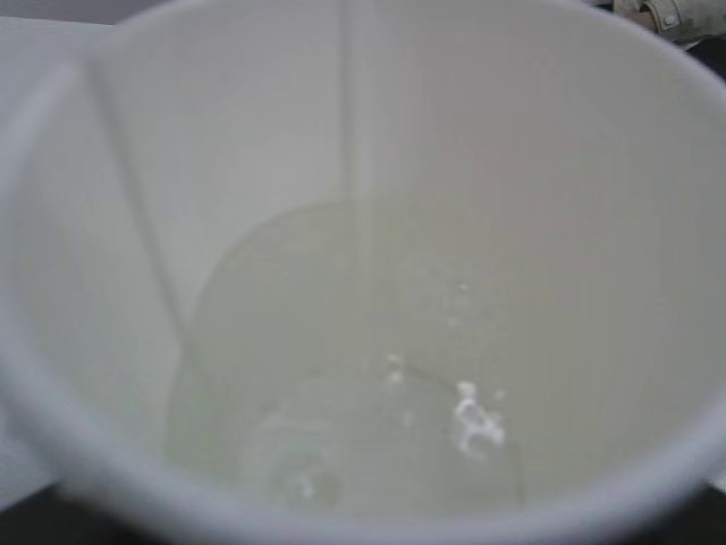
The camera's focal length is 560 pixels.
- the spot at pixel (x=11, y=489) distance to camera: 192 mm
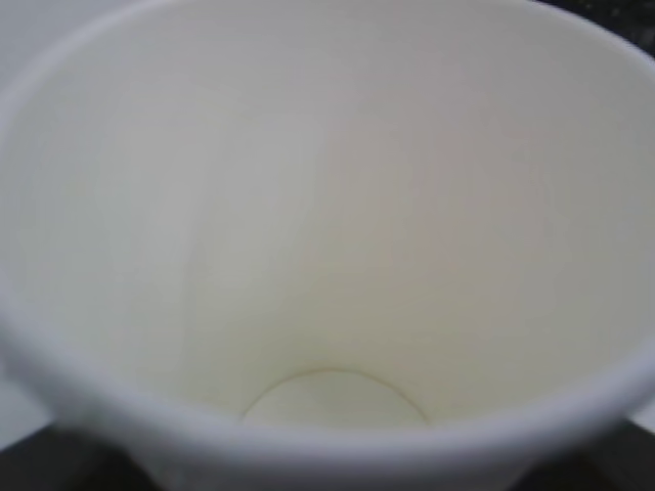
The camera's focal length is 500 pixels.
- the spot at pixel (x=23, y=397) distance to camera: 196 mm
